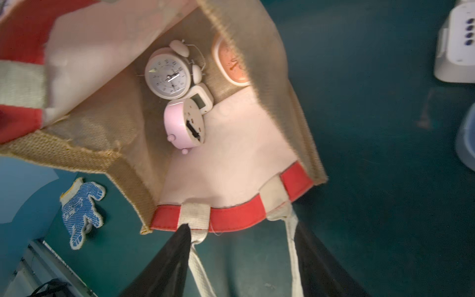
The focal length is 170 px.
Determine how far the end effector tips are from the pink clock at (183, 125). Tell me briefly.
The pink clock at (183, 125) is 7.9 inches away.
